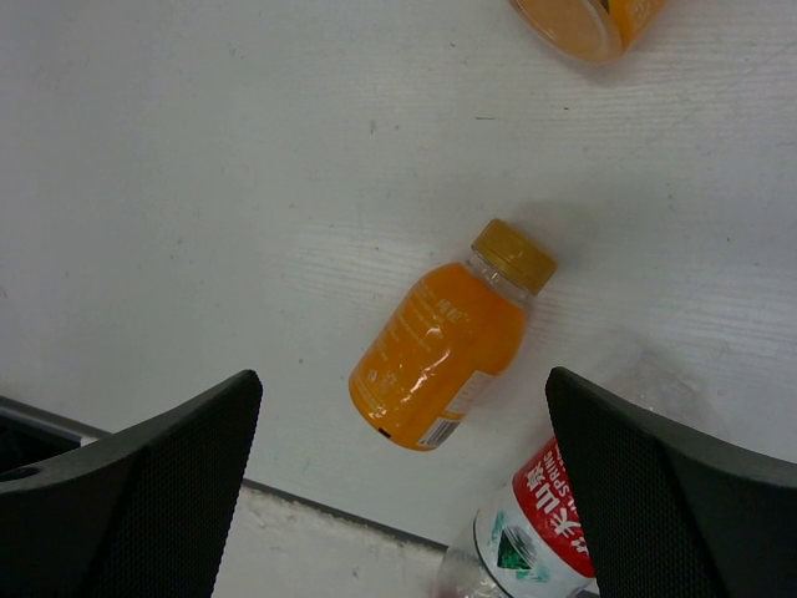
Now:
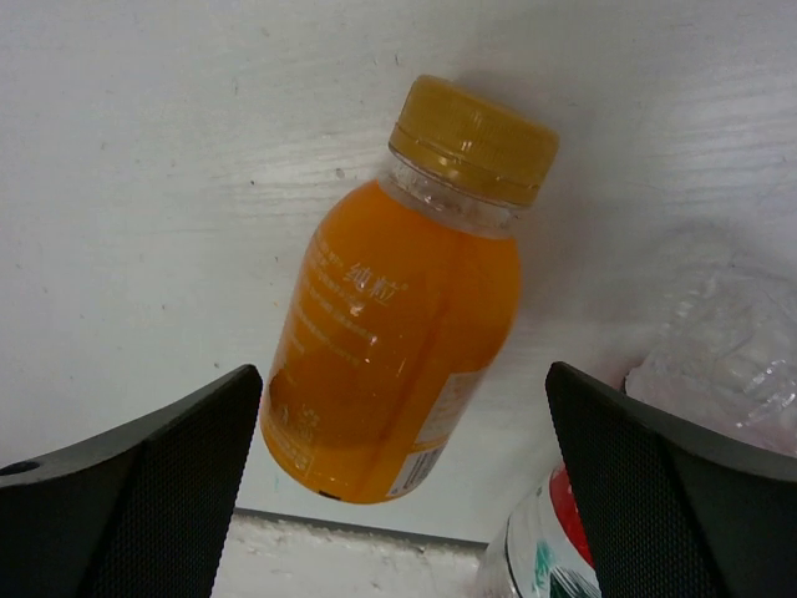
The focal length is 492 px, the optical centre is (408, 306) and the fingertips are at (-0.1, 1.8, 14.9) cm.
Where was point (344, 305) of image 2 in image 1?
[431, 318]
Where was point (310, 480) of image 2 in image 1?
[376, 419]
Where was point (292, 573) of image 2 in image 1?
[288, 553]
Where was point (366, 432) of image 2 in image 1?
[421, 394]
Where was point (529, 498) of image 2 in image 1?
[496, 492]
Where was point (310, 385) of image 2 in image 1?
[397, 360]
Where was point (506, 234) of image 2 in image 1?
[520, 306]
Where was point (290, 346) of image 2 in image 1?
[389, 337]
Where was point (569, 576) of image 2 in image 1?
[514, 530]
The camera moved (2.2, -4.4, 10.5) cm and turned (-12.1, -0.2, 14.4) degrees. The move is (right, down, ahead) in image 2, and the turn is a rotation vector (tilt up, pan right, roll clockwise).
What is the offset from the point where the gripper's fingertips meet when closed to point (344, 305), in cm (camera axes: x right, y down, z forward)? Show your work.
Match in image 1: (431, 318)
Lens distortion: small
Without the rotation = (431, 318) rotated by (12.1, 0.2, -14.4) degrees = (422, 208)
Shift in y = 208 − 305 = -97 px
Pixels from centre = 208 − 306 = -98 px
Depth = (focal length × move down − pixels from centre × move ahead) / shift = (492 × (-4.4) − (-98) × 10.5) / (-97) = (-2164.8 − (-1029)) / (-97) = -1135.8 / (-97) = 11.7 cm
Right of the camera = (x − centre x) × depth / focal length = (344 − 408) × 11.7 / 492 = -1.5 cm
Down from the camera = (y − centre y) × depth / focal length = (305 − 306) × 11.7 / 492 = 0.0 cm
Offset = (right, down, depth) − fingertips = (-1.5, 0.0, 11.7) − (-0.1, 1.8, 14.9) = (-1.4, -1.8, -3.2) cm
Is that point where the fingertips would close? no
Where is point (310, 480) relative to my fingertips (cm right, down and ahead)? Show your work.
Match in image 1: (376, 419)
Lens distortion: small
Without the rotation = (376, 419) rotated by (12.1, 0.2, -14.4) degrees = (394, 318)
Shift in y = 318 − 480 = -162 px
Pixels from centre = 318 − 306 = 12 px
Depth = (focal length × move down − pixels from centre × move ahead) / shift = (492 × (-4.4) − 12 × 10.5) / (-162) = (-2164.8 − 126) / (-162) = -2290.8 / (-162) = 14.1 cm
Right of the camera = (x − centre x) × depth / focal length = (310 − 408) × 14.1 / 492 = -2.8 cm
Down from the camera = (y − centre y) × depth / focal length = (480 − 306) × 14.1 / 492 = 5.0 cm
Offset = (right, down, depth) − fingertips = (-2.8, 5.0, 14.1) − (-0.1, 1.8, 14.9) = (-2.7, 3.2, -0.8) cm
Is that point where the fingertips would close? maybe
